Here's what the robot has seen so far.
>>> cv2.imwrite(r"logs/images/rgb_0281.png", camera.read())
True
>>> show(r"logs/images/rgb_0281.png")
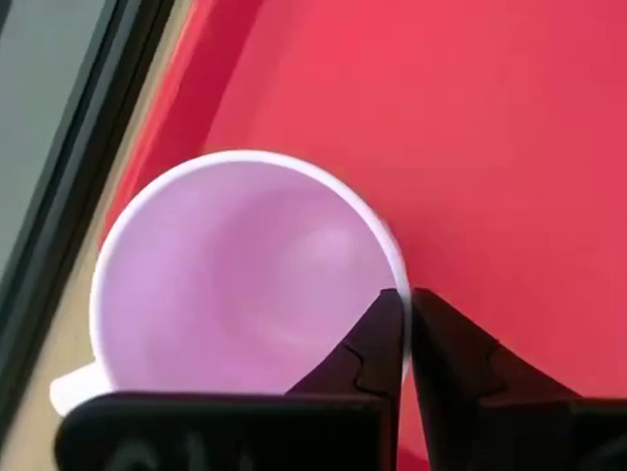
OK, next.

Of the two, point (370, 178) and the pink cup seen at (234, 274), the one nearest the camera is the pink cup seen at (234, 274).
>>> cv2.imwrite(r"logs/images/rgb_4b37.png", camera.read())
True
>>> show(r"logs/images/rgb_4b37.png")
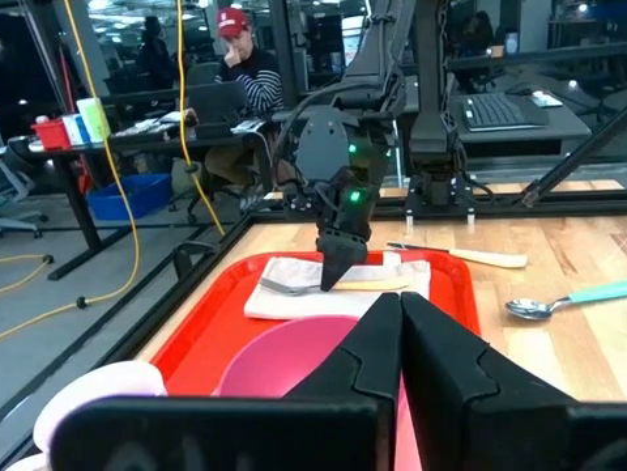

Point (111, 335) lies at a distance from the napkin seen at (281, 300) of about 191.0 centimetres.
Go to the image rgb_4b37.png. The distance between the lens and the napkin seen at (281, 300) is 56.9 centimetres.
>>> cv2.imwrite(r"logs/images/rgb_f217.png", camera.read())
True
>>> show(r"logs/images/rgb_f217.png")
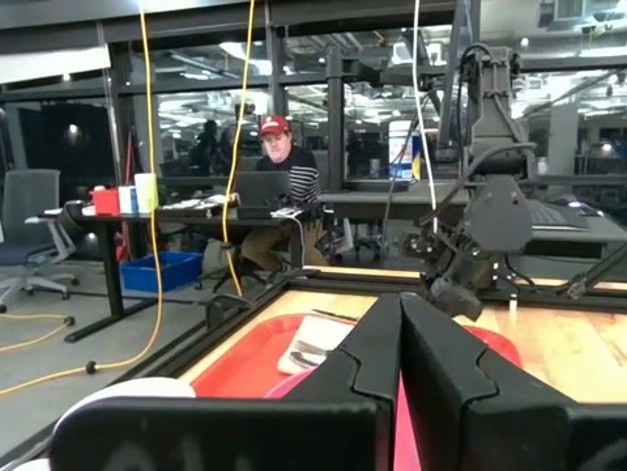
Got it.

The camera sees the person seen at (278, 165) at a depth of 263.6 centimetres.
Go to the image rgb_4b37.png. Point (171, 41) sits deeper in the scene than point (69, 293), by 99.4 centimetres.
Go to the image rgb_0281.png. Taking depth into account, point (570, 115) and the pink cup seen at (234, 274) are 15.7 centimetres apart.
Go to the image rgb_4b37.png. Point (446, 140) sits 67.5 centimetres from the camera.
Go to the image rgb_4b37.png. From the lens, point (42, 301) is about 261.7 centimetres away.
